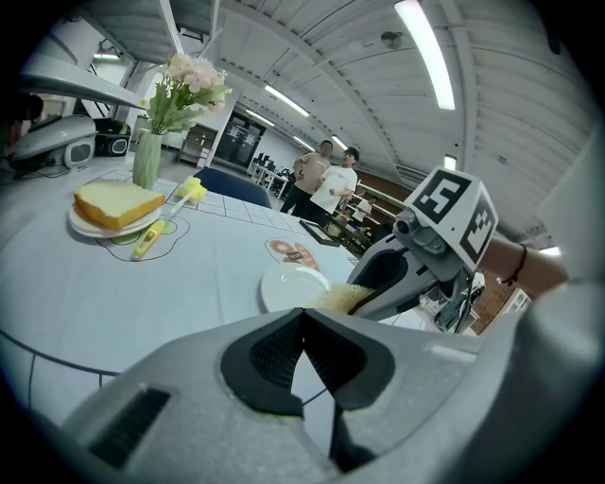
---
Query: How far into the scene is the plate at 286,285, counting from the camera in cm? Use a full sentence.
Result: The plate at 286,285 sits 21 centimeters from the camera.
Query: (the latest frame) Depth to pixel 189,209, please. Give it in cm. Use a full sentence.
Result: As far as I can tell, pixel 189,209 is 25 centimeters from the camera.
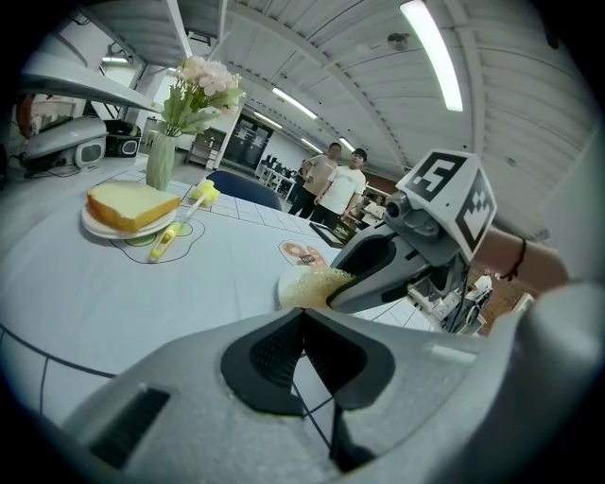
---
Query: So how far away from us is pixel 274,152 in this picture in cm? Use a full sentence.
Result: In this image, the depth of pixel 274,152 is roughly 456 centimeters.
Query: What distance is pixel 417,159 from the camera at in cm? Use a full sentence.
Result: From the viewpoint of this photo, pixel 417,159 is 273 centimeters away.
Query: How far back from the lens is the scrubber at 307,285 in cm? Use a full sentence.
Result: As far as I can tell, the scrubber at 307,285 is 14 centimeters from the camera.
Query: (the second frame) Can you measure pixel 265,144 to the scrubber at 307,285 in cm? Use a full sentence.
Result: Between pixel 265,144 and the scrubber at 307,285, the distance is 557 centimeters.
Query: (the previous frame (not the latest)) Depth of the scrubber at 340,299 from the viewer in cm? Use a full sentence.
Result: The depth of the scrubber at 340,299 is 15 centimeters.
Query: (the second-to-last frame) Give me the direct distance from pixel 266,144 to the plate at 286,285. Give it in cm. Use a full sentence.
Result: Between pixel 266,144 and the plate at 286,285, the distance is 556 centimeters.
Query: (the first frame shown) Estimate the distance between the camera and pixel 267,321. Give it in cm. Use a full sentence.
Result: The camera sees pixel 267,321 at a depth of 8 centimeters.
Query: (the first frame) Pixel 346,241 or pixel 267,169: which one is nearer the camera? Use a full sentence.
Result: Measured from the camera, the closer of pixel 346,241 and pixel 267,169 is pixel 346,241.
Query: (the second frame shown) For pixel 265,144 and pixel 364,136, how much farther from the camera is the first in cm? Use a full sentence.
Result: Measured from the camera, pixel 265,144 sits behind pixel 364,136 by 113 centimeters.
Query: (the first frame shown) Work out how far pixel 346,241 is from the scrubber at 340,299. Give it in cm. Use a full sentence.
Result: Measured in 3D, the distance from pixel 346,241 to the scrubber at 340,299 is 211 centimeters.
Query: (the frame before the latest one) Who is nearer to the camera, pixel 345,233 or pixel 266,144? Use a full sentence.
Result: Looking at pixel 345,233 and pixel 266,144, what sits nearer the lens is pixel 345,233.
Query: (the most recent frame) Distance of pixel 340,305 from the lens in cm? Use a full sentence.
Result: The depth of pixel 340,305 is 13 centimeters.
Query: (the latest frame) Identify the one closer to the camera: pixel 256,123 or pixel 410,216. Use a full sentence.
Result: Looking at pixel 256,123 and pixel 410,216, the camera sits closer to pixel 410,216.
